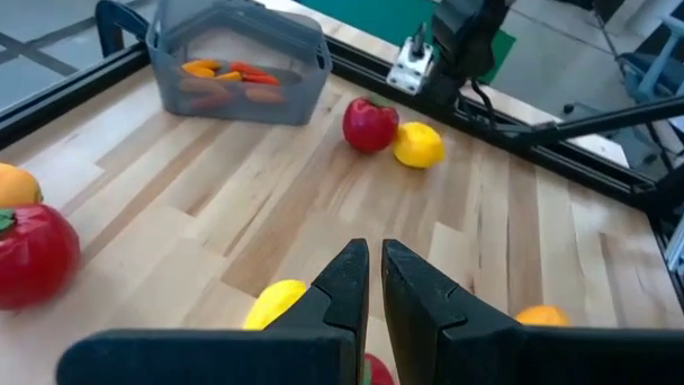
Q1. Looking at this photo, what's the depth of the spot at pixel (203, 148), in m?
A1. approximately 0.397 meters

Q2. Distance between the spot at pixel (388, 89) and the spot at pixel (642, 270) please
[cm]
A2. approximately 41.2 centimeters

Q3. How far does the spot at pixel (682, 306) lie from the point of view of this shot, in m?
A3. approximately 0.429 meters

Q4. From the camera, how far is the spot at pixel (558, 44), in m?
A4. approximately 3.406 meters

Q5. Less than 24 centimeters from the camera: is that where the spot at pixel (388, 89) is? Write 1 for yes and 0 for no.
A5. 0

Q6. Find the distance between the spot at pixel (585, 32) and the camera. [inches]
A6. approximately 151.4 inches

